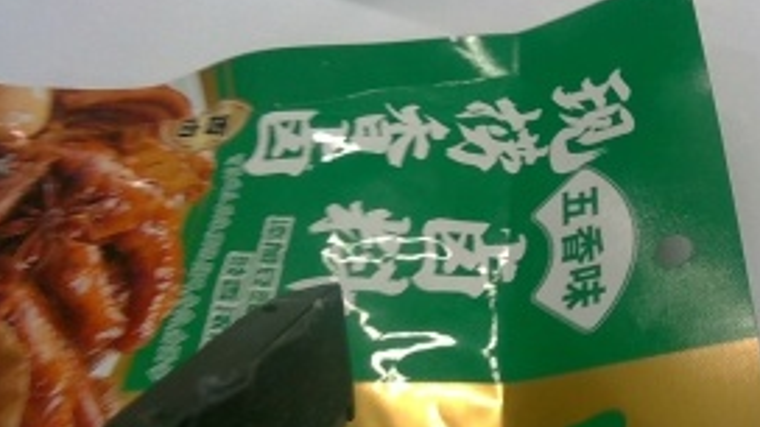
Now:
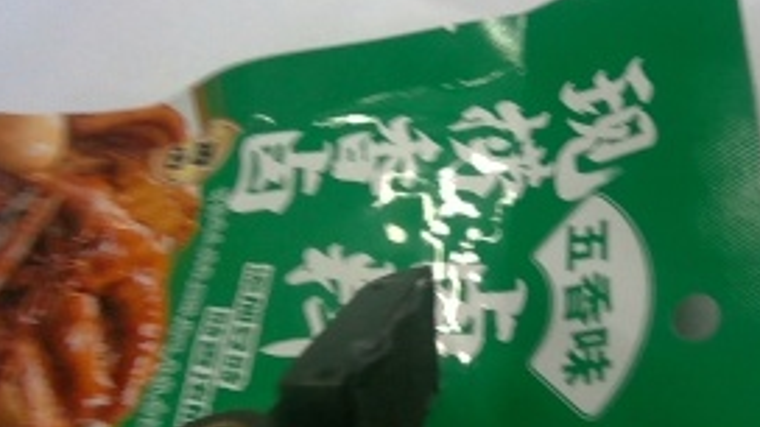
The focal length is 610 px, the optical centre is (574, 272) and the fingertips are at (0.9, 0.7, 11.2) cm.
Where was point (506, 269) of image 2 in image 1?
[509, 226]
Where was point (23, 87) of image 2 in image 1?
out of view
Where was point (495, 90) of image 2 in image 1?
[495, 89]
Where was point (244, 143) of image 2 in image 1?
[260, 118]
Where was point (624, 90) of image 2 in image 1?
[607, 92]
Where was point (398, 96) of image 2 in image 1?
[406, 88]
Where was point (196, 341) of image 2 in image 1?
[219, 280]
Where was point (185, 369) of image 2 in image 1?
[208, 304]
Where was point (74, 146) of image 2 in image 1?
[59, 118]
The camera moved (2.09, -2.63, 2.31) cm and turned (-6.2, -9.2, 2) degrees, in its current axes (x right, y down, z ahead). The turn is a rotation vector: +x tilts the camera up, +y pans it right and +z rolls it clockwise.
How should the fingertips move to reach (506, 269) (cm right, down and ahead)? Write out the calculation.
Match in image 1: (509, 226)
Lens distortion: small
Corrected for the turn = (509, 226) rotated by (6.2, 9.2, -2) degrees = (604, 160)
Shift in y = 160 - 269 = -109 px
Pixels from centre = 160 - 272 = -112 px
Depth = (focal length × move down - pixels from centre × move ahead) / shift = (610 × (-2.63) - (-112) × 2.31) / (-109) = (-1604.3 - (-258.72)) / (-109) = -1345.58 / (-109) = 12.3 cm
Right of the camera = (x - centre x) × depth / focal length = (506 - 574) × 12.3 / 610 = -1.4 cm
Down from the camera = (y - centre y) × depth / focal length = (269 - 272) × 12.3 / 610 = -0.1 cm
Offset = (right, down, depth) - fingertips = (-1.4, -0.1, 12.3) - (0.9, 0.7, 11.2) = (-2.3, -0.8, 1.1) cm
Would closing now pinch that exact spot? maybe
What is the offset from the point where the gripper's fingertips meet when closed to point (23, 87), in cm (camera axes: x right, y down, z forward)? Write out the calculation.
Match in image 1: out of view, so can't triangulate
Estimated depth ≈ 21.9 cm
Right of the camera ≈ -20.0 cm
Down from the camera ≈ -6.7 cm
Offset = (right, down, depth) - fingertips = (-20.0, -6.7, 21.9) - (0.9, 0.7, 11.2) = (-20.9, -7.4, 10.7) cm
Would closing now pinch that exact spot? no
